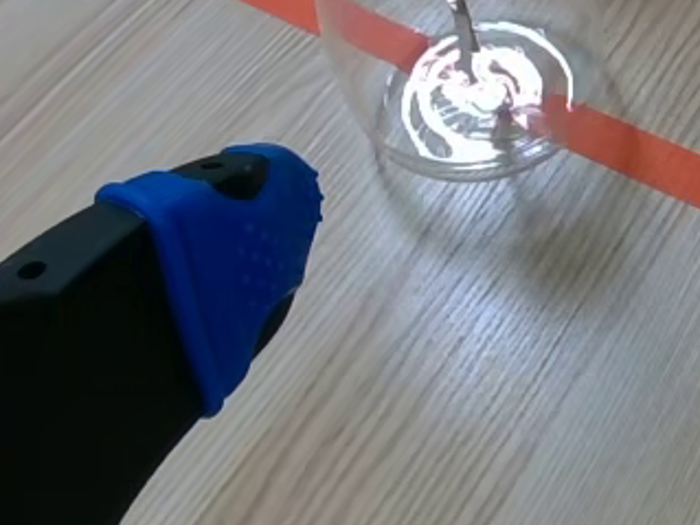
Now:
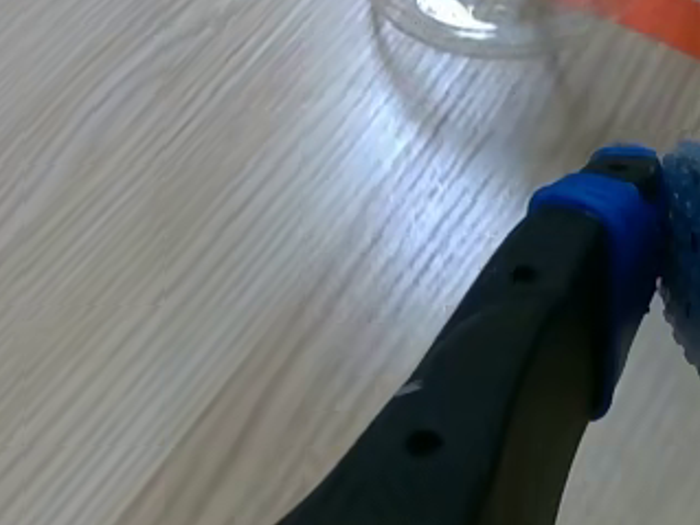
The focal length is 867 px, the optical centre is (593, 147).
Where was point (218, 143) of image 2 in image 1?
hidden
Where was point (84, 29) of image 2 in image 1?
[152, 160]
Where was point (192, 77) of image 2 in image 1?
hidden
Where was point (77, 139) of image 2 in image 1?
hidden
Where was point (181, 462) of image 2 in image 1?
[222, 503]
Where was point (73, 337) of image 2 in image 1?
hidden
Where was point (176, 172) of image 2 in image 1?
hidden
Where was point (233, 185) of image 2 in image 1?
hidden
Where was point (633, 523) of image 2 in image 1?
out of view
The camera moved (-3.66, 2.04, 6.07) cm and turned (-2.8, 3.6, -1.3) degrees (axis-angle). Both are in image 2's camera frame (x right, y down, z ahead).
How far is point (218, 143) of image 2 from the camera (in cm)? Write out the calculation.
Match in image 1: hidden, so can't triangulate
Estimated depth: about 23.8 cm
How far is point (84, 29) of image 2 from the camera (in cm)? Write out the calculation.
Match in image 1: (152, 160)
Lens distortion: small
With the camera's turn undone = (152, 160) rotated by (2.8, -3.6, 1.3) degrees = (81, 106)
Disparity in y = 106 - 29 = 77 px
Pixels from centre = 106 - 147 = -41 px
Depth = (focal length * move down - pixels from centre * move ahead) / disparity = (867 * 2.04 - (-41) * 6.07) / 77 = (1768.68 - (-248.87)) / 77 = 2017.55 / 77 = 26.2 cm
